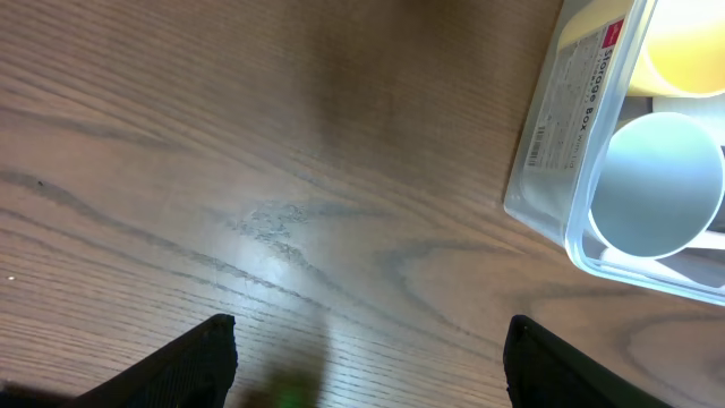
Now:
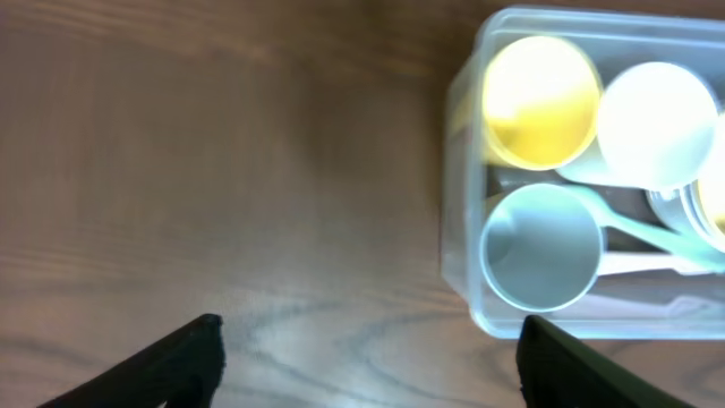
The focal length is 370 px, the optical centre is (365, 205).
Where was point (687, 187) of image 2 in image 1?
out of view
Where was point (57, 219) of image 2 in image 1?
[82, 44]
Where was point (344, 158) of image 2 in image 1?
[429, 49]
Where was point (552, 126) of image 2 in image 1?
[702, 52]
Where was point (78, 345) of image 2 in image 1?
[91, 196]
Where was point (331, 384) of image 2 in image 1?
[357, 296]
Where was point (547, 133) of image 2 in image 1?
[694, 60]
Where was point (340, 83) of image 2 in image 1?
out of view
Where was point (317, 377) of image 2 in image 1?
[345, 286]
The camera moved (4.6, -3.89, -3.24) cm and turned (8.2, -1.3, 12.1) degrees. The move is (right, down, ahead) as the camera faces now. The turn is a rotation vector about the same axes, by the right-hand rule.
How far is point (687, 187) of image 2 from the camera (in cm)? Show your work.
Match in image 1: out of view, so can't triangulate
Depth ≈ 25.3 cm
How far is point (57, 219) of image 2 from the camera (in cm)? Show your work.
Match in image 1: (82, 44)
Lens distortion: small
With the camera's turn undone = (82, 44) rotated by (-8.2, 1.3, -12.1) degrees = (85, 163)
Shift in y = 163 − 219 = -56 px
Pixels from centre = 163 − 205 = -42 px
Depth = (focal length × move down − pixels from centre × move ahead) / shift = (370 × (-3.89) − (-42) × (-3.24)) / (-56) = (-1439.3 − 136.08) / (-56) = -1575.38 / (-56) = 28.1 cm
